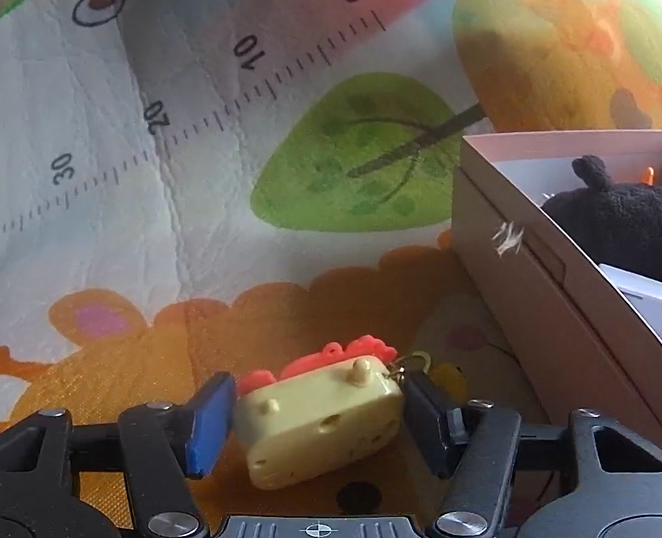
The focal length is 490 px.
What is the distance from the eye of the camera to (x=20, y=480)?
62mm

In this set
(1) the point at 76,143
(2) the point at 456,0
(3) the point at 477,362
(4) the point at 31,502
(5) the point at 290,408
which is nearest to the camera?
(4) the point at 31,502

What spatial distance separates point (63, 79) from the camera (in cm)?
41.3

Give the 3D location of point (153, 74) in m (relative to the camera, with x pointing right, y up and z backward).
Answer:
(-0.160, 0.176, -0.400)

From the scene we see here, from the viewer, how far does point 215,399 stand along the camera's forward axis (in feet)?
0.400

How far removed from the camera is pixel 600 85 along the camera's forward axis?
0.303 meters

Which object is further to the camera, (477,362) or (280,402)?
(477,362)

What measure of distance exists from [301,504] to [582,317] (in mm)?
112

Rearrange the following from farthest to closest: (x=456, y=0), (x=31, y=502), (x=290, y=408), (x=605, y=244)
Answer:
(x=456, y=0), (x=605, y=244), (x=290, y=408), (x=31, y=502)

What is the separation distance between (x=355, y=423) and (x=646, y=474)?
0.095 m

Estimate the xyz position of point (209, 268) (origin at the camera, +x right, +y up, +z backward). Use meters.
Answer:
(-0.072, 0.000, -0.286)

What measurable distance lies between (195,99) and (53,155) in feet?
0.491

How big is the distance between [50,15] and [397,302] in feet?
1.599

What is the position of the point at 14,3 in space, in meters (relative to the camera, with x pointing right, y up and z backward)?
(-0.375, 0.317, -0.431)

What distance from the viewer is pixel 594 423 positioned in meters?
0.086

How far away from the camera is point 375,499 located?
153 mm

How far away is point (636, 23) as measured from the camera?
0.960 feet

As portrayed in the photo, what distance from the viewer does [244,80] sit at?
1.233 ft

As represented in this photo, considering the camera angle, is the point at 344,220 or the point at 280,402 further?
the point at 344,220

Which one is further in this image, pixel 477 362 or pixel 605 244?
pixel 477 362

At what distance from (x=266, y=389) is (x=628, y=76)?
1.124 feet

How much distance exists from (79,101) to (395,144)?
0.994ft

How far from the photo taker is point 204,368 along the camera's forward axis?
210 mm
